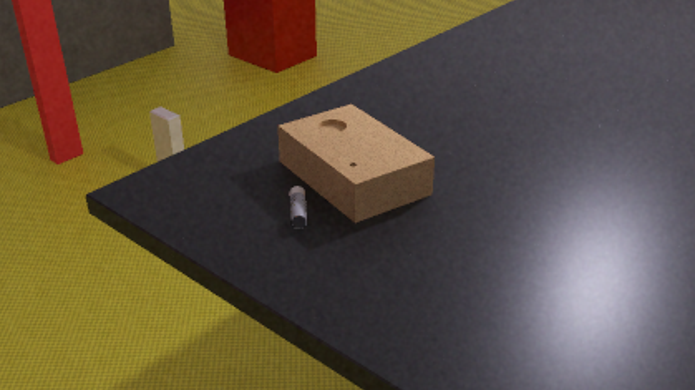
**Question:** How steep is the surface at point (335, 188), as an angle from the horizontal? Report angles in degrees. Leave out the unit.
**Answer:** 90

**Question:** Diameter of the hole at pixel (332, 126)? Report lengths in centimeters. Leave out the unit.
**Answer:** 3.7

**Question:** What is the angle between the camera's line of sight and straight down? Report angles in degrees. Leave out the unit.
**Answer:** 59

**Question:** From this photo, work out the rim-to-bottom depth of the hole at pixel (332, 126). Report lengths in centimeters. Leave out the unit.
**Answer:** 0.7

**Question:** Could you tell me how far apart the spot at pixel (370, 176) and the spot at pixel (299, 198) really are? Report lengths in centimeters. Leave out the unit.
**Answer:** 8.9

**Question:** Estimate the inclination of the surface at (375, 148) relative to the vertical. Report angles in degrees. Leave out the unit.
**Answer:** 90

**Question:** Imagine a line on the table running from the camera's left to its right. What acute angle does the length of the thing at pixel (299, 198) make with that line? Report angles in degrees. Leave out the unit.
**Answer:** 85

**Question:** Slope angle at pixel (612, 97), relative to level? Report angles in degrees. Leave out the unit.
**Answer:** 0

